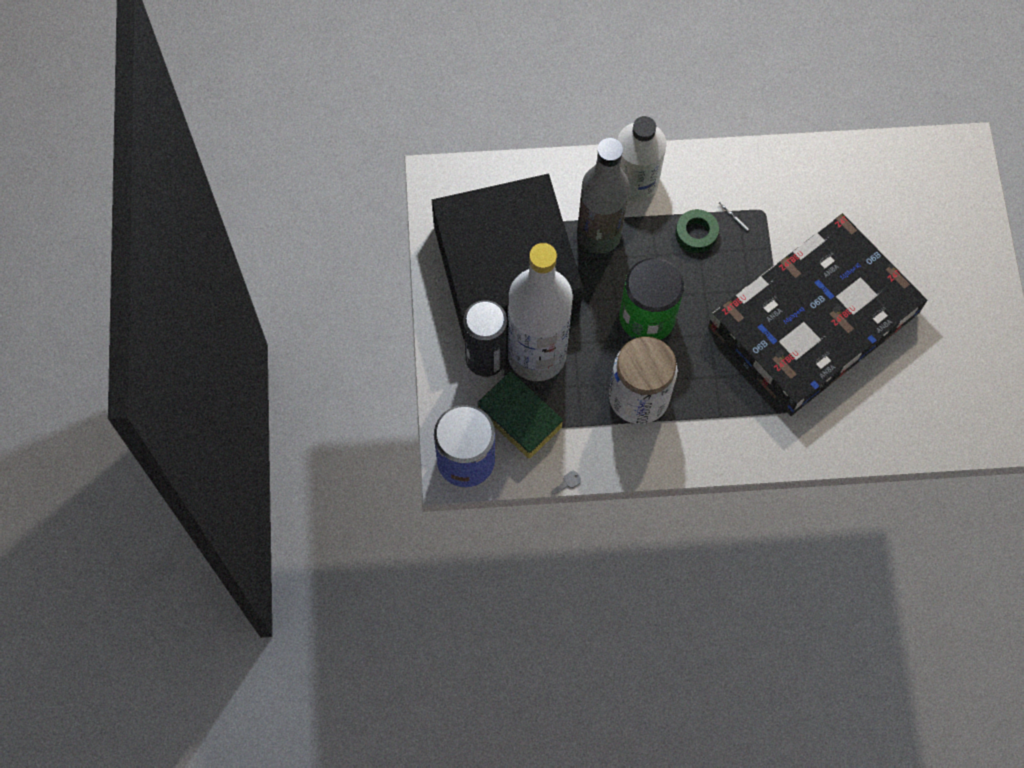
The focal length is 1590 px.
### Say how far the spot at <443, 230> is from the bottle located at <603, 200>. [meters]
Looks like 0.21 meters.

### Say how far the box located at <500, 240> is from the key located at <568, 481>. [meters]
Looks like 0.32 meters.

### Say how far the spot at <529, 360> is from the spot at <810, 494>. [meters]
Looks like 0.89 meters.

